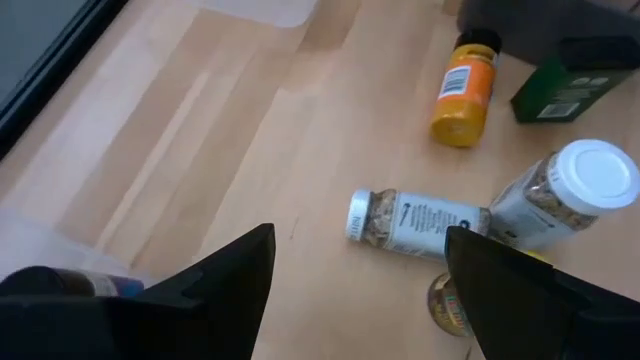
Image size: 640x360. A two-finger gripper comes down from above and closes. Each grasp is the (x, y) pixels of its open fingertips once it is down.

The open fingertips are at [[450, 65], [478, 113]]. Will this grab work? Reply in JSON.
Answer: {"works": false, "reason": "too_narrow"}

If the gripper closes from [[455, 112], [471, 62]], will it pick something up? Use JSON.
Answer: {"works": false, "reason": "too_narrow"}

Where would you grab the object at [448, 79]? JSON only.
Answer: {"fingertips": [[429, 82], [497, 98]]}

